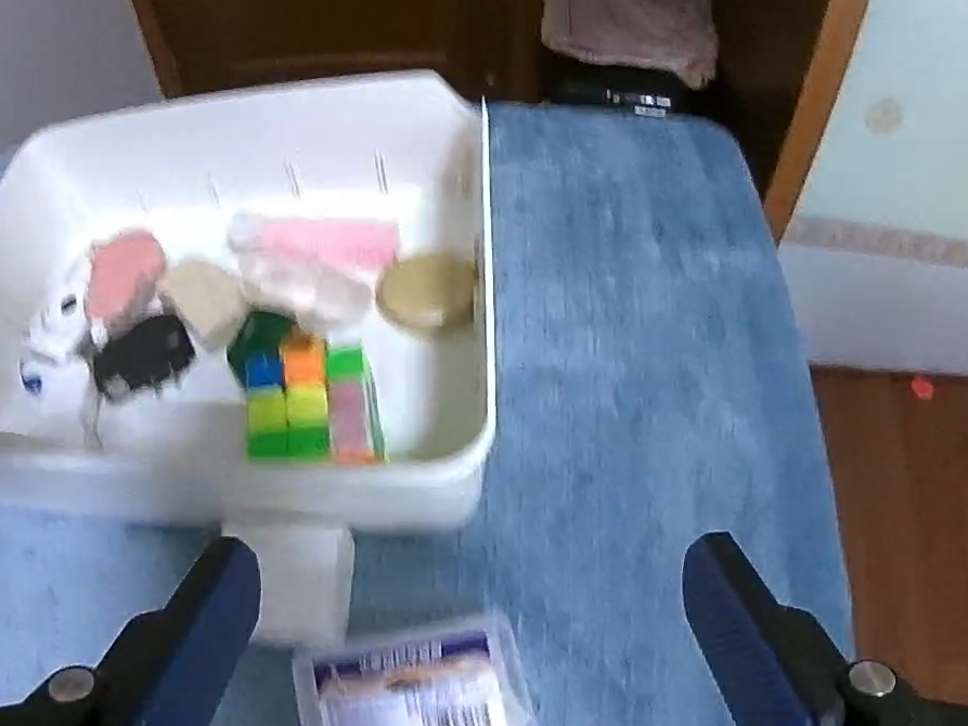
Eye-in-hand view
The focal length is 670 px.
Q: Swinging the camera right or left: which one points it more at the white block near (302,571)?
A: left
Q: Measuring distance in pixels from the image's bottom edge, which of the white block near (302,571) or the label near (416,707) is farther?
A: the white block
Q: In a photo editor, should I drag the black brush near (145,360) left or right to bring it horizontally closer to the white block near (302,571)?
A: right
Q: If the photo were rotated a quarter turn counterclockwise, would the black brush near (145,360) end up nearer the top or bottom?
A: bottom
